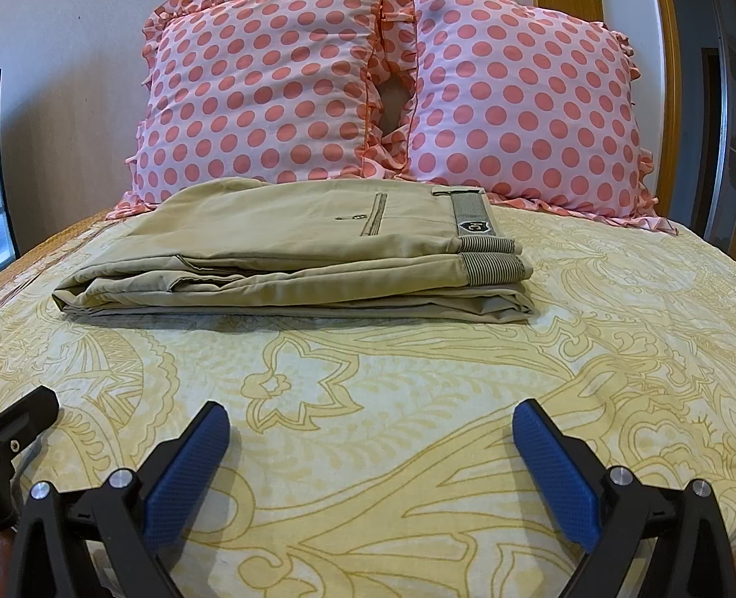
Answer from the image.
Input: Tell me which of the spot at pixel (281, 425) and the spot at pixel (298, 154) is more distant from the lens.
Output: the spot at pixel (298, 154)
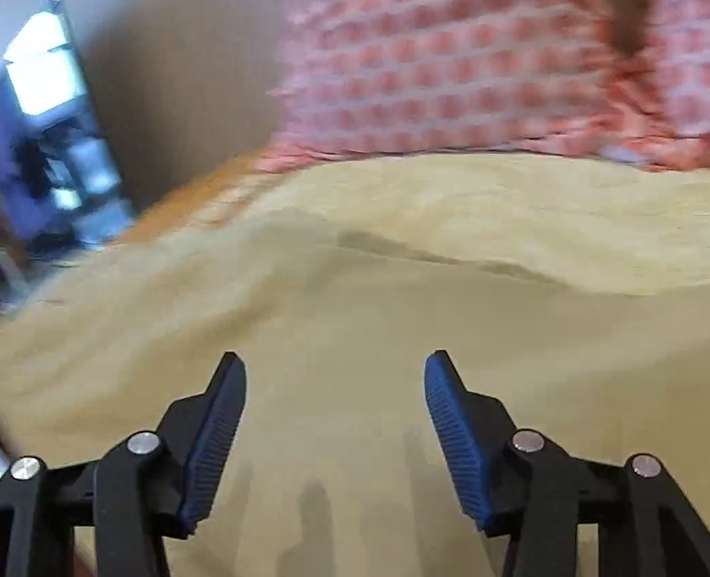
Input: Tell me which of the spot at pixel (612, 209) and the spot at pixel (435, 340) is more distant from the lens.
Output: the spot at pixel (612, 209)
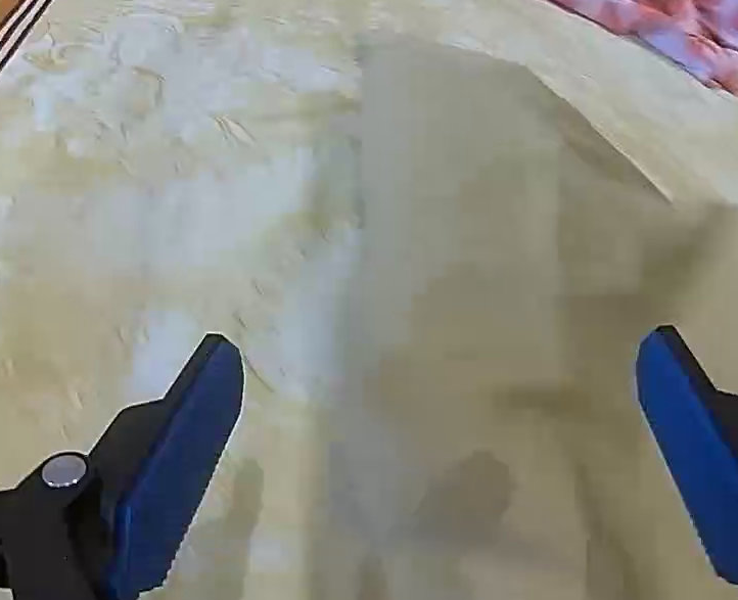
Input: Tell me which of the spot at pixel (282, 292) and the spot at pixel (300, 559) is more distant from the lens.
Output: the spot at pixel (282, 292)
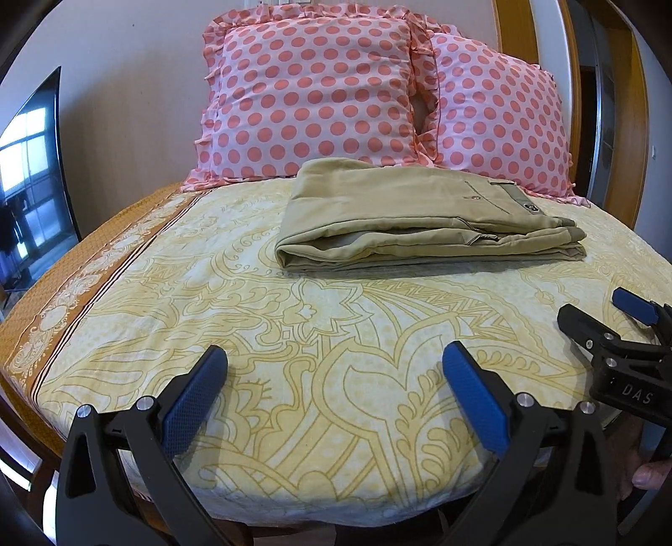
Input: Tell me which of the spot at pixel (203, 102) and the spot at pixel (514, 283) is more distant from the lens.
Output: the spot at pixel (203, 102)
